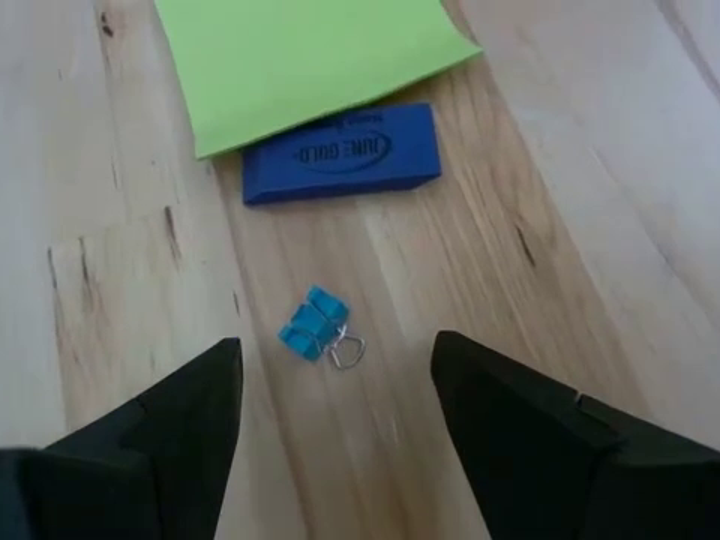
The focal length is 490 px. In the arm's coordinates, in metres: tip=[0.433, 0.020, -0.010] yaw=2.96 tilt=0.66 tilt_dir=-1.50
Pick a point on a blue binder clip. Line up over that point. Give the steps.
Blue binder clip: at (312, 335)
Where the gripper would land: (344, 359)
Offset right in the picture ≈ -0.006 m
Offset up in the picture ≈ 0.004 m
Picture right, in the arm's axes = (cos(yaw), sin(yaw)) = (cos(2.96), sin(2.96)) = (-0.984, 0.181)
Picture up, in the arm's axes = (-sin(yaw), cos(yaw)) = (-0.181, -0.984)
Move = offset right × picture right + offset up × picture up = -0.006 × (-0.984, 0.181) + 0.004 × (-0.181, -0.984) = (0.005, -0.005) m
Target = tip + move = (0.433, 0.020) + (0.005, -0.005) = (0.438, 0.015) m
Length of the move = √(0.005² + (-0.005)²) = 0.007 m
Lined up to begin with (within 0.02 m)? 0.007 < 0.02, so yes
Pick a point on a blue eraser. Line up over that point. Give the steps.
Blue eraser: at (362, 150)
Where the gripper would land: (344, 359)
Offset right in the picture ≈ 0.007 m
Offset up in the picture ≈ 0.044 m
Picture right, in the arm's axes = (cos(yaw), sin(yaw)) = (cos(2.96), sin(2.96)) = (-0.984, 0.181)
Picture up, in the arm's axes = (-sin(yaw), cos(yaw)) = (-0.181, -0.984)
Move = offset right × picture right + offset up × picture up = 0.007 × (-0.984, 0.181) + 0.044 × (-0.181, -0.984) = (-0.015, -0.042) m
Target = tip + move = (0.433, 0.020) + (-0.015, -0.042) = (0.418, -0.022) m
Length of the move = √((-0.015)² + (-0.042)²) = 0.045 m
Lined up to begin with (within 0.02 m)? 0.045 ≥ 0.02, so no
